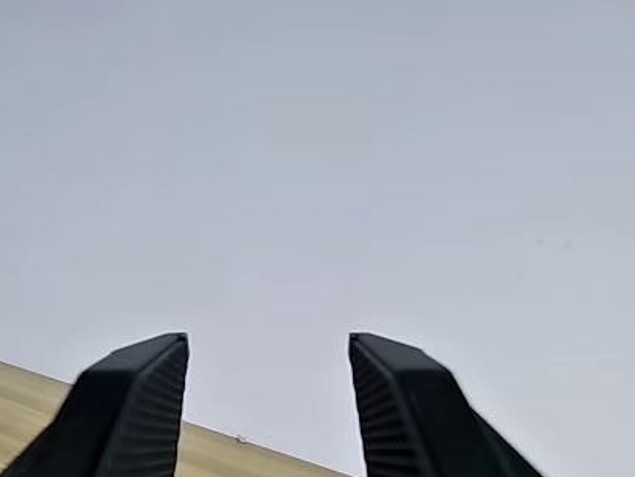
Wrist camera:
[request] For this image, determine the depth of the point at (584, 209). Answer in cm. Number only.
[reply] 65.8
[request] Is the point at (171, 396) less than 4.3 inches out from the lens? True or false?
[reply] True
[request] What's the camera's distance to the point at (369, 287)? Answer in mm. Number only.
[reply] 726
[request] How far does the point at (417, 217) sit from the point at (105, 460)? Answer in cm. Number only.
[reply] 69.1
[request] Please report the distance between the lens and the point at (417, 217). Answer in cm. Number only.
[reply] 72.3
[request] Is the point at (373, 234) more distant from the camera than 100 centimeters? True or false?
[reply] False
